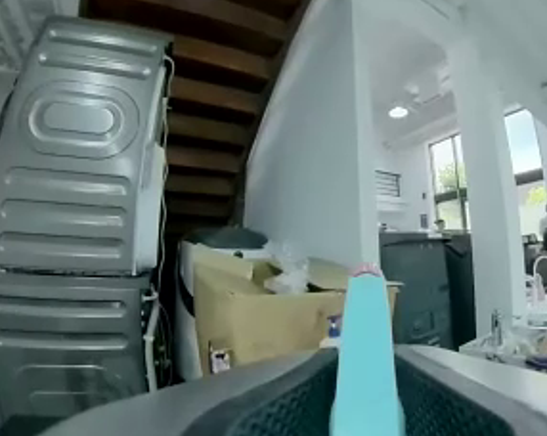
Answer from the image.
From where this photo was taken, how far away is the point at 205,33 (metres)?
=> Maybe 1.66m.
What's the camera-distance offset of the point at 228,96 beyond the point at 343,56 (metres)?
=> 0.63m farther.
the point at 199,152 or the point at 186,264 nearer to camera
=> The point at 186,264 is in front.
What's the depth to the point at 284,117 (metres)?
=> About 2.06m from the camera.
